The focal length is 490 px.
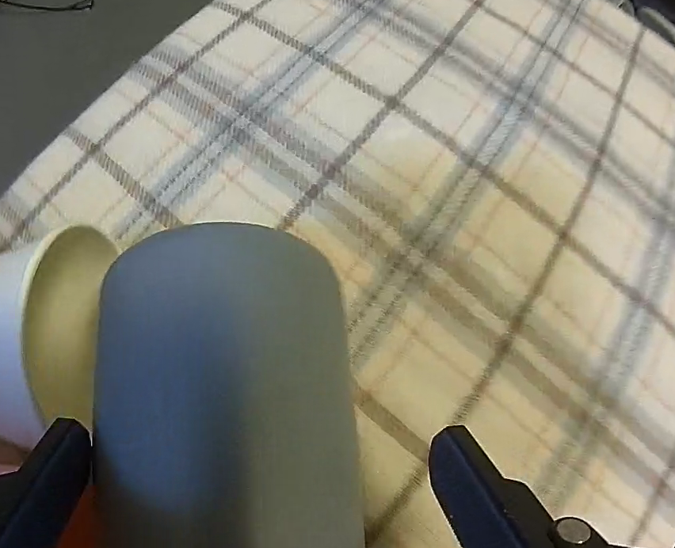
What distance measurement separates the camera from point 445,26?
0.219 metres

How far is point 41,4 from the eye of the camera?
1.692ft

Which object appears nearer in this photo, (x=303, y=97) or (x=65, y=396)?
(x=65, y=396)

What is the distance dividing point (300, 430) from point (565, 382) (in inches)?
4.34

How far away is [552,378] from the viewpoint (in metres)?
0.158

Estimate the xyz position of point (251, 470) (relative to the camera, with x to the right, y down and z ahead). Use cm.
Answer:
(-1.5, 3.7, 8.5)

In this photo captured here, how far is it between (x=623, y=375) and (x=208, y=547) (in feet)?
0.510

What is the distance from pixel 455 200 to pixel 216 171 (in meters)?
0.092

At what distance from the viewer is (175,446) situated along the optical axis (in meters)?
0.084

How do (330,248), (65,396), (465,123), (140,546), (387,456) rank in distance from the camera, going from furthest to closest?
1. (465,123)
2. (330,248)
3. (387,456)
4. (65,396)
5. (140,546)

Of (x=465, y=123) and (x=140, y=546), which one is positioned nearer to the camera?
(x=140, y=546)

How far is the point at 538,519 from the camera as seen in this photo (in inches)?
3.04

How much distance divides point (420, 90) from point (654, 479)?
18.5 cm

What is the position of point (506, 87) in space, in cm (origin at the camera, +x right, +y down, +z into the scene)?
(8.0, -8.5, 20.5)

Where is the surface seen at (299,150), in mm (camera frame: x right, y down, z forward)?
(-14, -48, 188)

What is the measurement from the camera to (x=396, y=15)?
221 mm

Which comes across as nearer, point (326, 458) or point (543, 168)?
point (326, 458)

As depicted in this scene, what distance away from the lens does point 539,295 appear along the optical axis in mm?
169

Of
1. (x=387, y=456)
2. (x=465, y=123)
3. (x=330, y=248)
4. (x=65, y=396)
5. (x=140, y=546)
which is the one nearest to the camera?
(x=140, y=546)

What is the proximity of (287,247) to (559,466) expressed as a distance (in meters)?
0.120

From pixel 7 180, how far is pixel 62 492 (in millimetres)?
459

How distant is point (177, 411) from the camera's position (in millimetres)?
87

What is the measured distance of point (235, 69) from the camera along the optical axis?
204 mm
